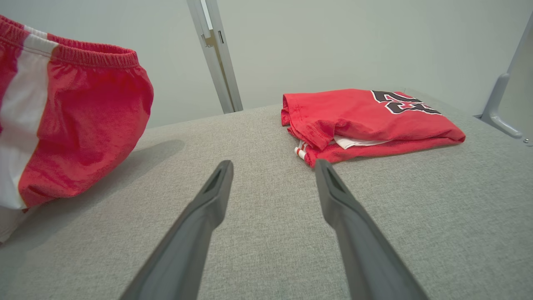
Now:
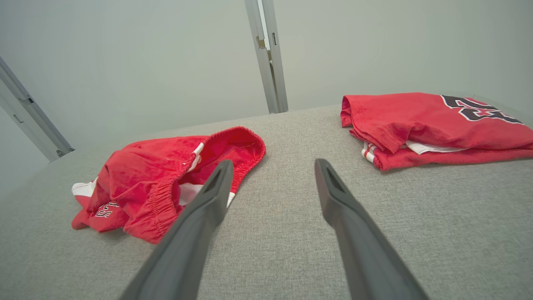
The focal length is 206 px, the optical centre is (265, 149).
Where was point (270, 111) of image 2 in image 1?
[223, 111]
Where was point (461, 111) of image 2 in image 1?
[387, 105]
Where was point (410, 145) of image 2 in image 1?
[338, 140]
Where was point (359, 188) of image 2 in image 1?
[290, 186]
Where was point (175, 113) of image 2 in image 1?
hidden
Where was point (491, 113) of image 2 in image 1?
[413, 105]
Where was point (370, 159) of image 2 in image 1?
[302, 156]
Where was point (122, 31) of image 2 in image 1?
[50, 30]
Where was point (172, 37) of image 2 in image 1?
[109, 36]
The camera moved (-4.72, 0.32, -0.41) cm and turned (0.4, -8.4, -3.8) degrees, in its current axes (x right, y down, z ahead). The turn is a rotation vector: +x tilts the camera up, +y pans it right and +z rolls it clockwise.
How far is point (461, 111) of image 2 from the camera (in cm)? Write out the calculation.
Match in image 1: (387, 105)
Lens distortion: too large to triangulate
Depth by eye ≈ 27.8 cm
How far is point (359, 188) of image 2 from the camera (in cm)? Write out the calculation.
Match in image 1: (290, 186)
Lens distortion: small
With the camera's turn undone = (290, 186) rotated by (-0.4, 8.4, 3.8) degrees = (319, 191)
Shift in x = 319 - 359 = -40 px
Pixels from centre = 319 - 265 = 54 px
Depth = (focal length * move right - pixels from centre * move ahead) / shift = (206 * (-4.72) - 54 * (-0.41)) / (-40) = (-972.32 - (-22.14)) / (-40) = -950.18 / (-40) = 23.8 cm
